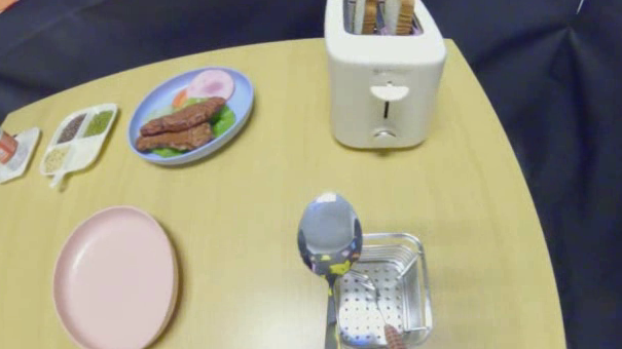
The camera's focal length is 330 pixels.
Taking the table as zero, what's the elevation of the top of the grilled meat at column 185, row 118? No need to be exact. 5cm
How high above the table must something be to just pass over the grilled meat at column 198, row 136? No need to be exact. 5cm
